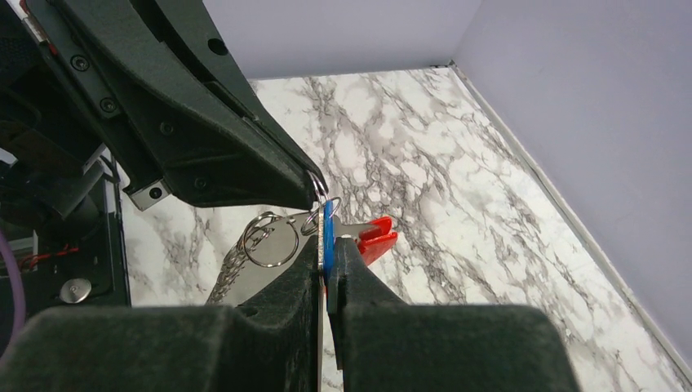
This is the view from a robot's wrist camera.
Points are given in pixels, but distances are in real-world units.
Query: How far is the point at column 171, row 59 located from the point at column 614, row 25?
Result: 0.682 meters.
Query: Say the depth of the point at column 349, row 34.
Result: 0.706 meters.
Query: Tell me how far it is between the point at column 349, row 34 and the point at column 629, row 87.
Result: 0.493 meters.
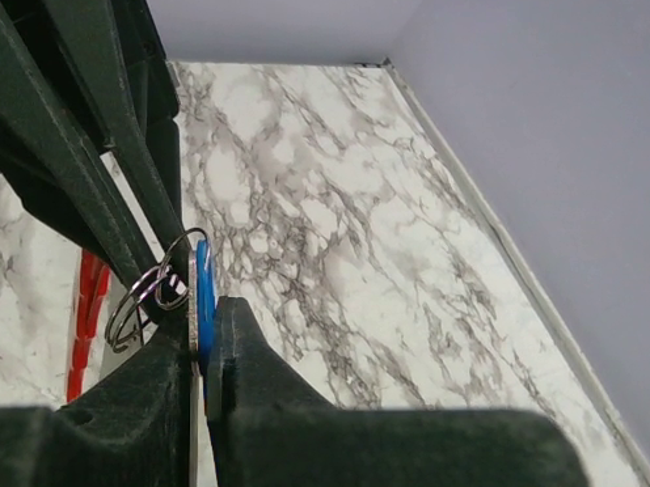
Query: How far is the point at column 329, row 318 located from the point at column 488, row 385?
Result: 0.196 meters.
Query: Say the depth of the point at column 269, row 384.
Result: 0.088 meters.
Query: Tell me how far it is between the point at column 269, row 384 and the point at column 408, row 361.
Result: 0.558 meters.
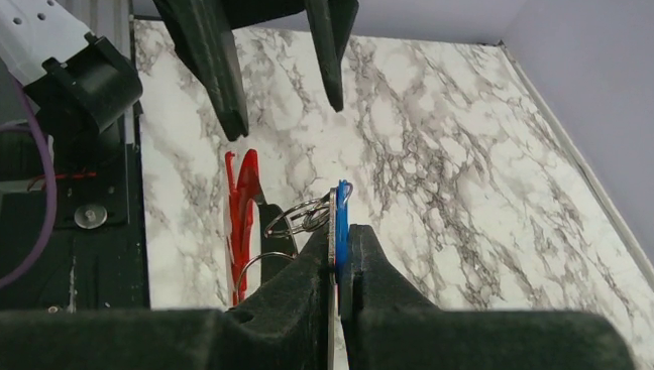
Query: How far is the point at column 325, row 238 located from the point at column 554, row 182?
Result: 0.705 meters.
Query: Say the depth of the point at column 554, row 182.
Result: 0.713 meters.
Query: Tell me how far it is between the point at column 37, row 176 and the point at column 18, row 240.
Result: 0.073 meters.
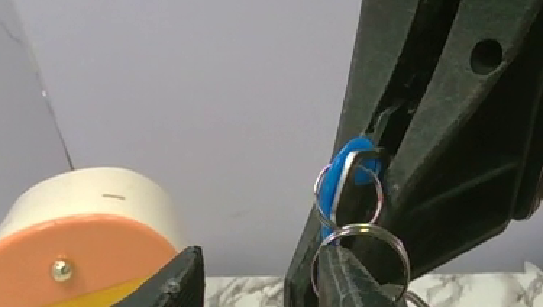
Query: How far is the point at column 519, row 281 located from the point at column 520, row 60?
Result: 0.666 meters.
Query: Say the depth of the point at column 297, row 173.
Result: 0.890 meters.
Query: Tell me how far it is between the point at column 413, row 272 and the point at column 466, row 60.
Result: 0.063 meters.
